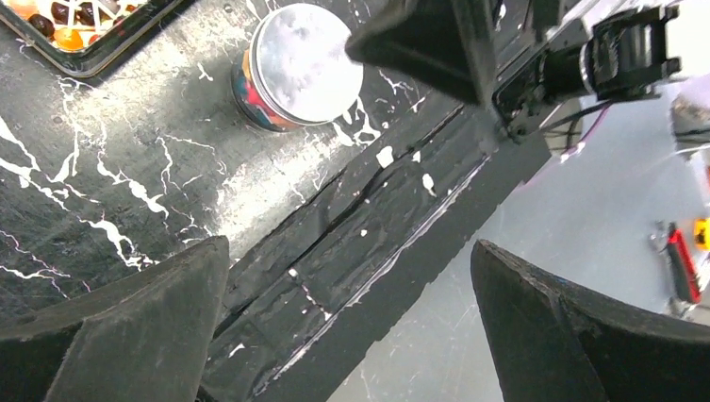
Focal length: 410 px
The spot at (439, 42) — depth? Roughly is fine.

~17 cm

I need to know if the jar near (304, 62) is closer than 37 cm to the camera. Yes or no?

Yes

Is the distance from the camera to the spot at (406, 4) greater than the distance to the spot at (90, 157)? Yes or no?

No

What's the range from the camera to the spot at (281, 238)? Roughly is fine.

~35 cm

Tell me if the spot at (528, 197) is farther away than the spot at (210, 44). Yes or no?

Yes

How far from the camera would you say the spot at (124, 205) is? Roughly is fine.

~29 cm

